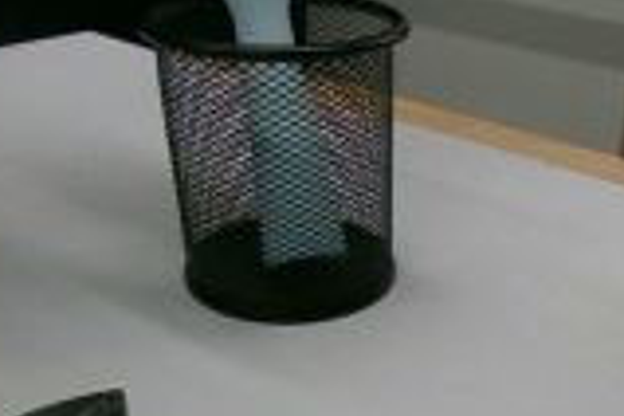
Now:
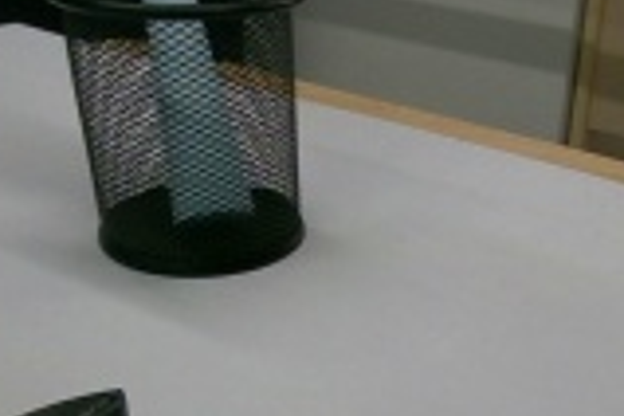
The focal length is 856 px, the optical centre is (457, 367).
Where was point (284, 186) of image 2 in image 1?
[377, 223]
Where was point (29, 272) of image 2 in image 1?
[116, 314]
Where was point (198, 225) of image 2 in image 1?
[289, 266]
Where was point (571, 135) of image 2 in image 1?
out of view
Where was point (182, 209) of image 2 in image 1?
[274, 253]
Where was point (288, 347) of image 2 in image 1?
[385, 405]
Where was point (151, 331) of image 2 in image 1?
[243, 384]
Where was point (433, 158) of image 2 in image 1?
[519, 185]
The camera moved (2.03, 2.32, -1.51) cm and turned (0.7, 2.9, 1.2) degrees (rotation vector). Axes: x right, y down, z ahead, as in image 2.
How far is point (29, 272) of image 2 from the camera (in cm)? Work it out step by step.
Match in image 1: (116, 314)
Lens distortion: small
Corrected for the turn = (116, 314) rotated by (-0.7, -2.9, -1.2) degrees = (64, 331)
Disparity in y = 331 - 272 = 59 px
Pixels from centre = 331 - 367 = -36 px
Depth = (focal length × move down - pixels from centre × move ahead) / disparity = (856 × 2.32 - (-36) × (-1.51)) / 59 = (1985.92 - 54.36) / 59 = 1931.56 / 59 = 32.7 cm
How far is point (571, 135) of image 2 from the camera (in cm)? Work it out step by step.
Match in image 1: out of view, so can't triangulate
Depth ≈ 156.3 cm
